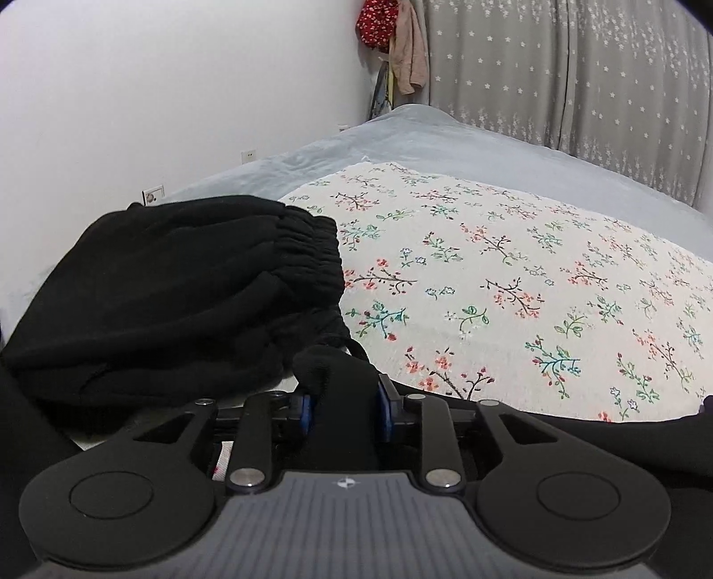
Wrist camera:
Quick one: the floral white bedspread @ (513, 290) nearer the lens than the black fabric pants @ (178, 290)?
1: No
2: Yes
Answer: 1: No
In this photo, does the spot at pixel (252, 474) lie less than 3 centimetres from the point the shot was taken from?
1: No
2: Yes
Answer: 1: No
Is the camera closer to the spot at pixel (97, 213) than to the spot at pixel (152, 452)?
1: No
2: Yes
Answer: 1: No
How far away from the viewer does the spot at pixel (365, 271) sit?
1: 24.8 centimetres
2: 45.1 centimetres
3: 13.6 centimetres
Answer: 1: 24.8 centimetres
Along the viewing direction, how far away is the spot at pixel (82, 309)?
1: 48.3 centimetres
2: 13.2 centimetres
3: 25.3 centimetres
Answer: 2: 13.2 centimetres
